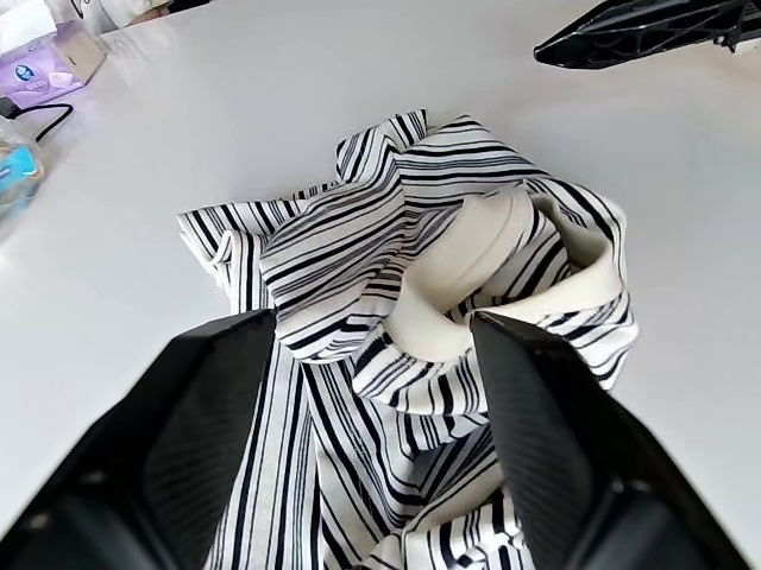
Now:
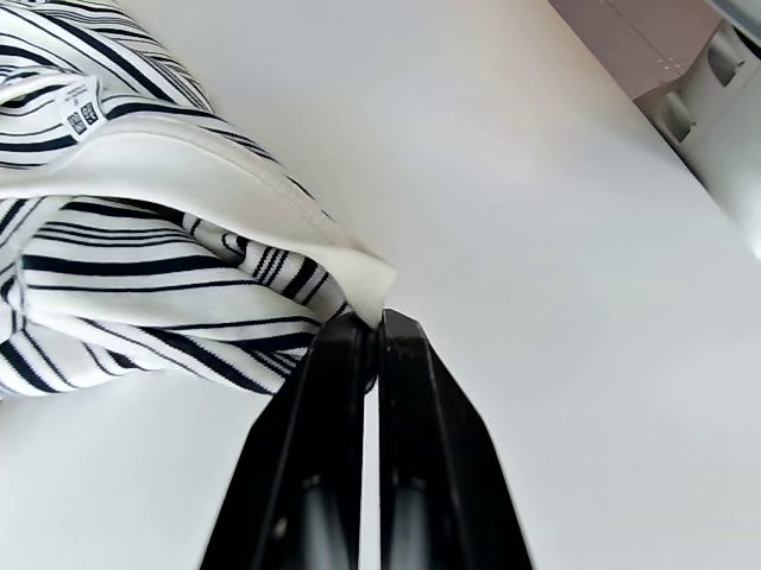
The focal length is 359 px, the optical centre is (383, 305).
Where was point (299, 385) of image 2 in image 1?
on the gripper
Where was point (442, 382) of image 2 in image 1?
on the gripper
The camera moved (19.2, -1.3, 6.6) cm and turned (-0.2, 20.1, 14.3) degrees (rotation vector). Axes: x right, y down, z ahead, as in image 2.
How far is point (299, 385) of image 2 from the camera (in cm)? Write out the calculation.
Same point in image 1: it moves with the camera, so can't triangulate
Estimated depth ≈ 6.5 cm
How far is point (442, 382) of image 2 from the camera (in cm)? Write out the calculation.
Same point in image 1: it moves with the camera, so can't triangulate
Estimated depth ≈ 6.5 cm
